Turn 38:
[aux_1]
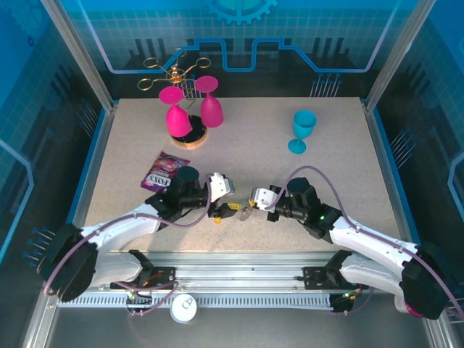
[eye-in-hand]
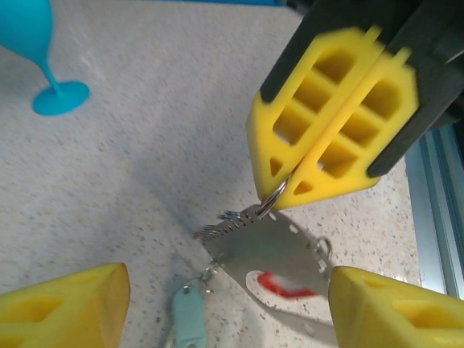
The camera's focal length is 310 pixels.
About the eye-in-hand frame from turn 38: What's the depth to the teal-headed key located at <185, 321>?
~23.0 cm.

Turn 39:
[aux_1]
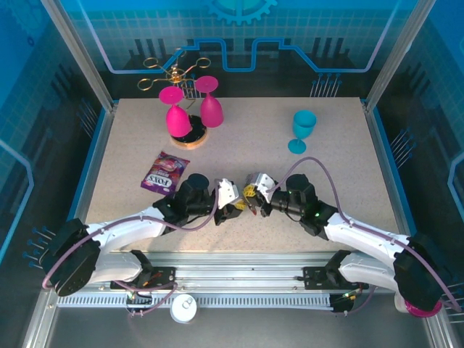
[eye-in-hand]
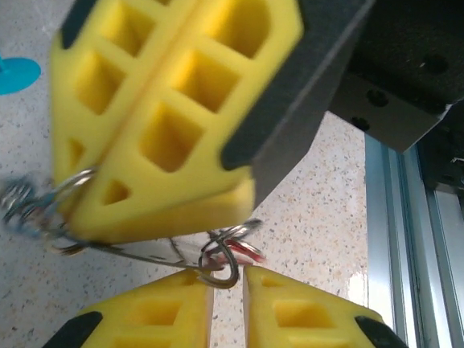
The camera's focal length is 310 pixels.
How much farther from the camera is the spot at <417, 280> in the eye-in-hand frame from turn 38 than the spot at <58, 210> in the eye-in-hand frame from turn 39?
18.2 cm.

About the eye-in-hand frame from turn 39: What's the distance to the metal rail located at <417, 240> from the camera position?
~27.0 cm.

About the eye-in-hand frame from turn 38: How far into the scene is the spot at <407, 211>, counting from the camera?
~28.1 cm.

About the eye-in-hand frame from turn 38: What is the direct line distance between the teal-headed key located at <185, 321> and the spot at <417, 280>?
~17.8 cm.

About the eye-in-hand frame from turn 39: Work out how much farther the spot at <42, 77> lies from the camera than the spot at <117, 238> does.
~30.6 cm.

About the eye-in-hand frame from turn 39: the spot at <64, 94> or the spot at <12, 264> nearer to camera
The spot at <64, 94>.

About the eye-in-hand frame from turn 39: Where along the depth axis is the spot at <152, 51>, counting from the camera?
~5.6 cm.

